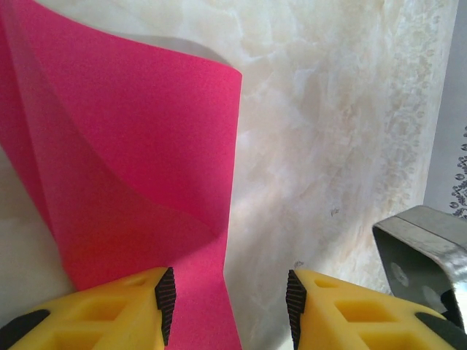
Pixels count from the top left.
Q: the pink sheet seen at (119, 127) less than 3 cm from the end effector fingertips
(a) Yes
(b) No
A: (b) No
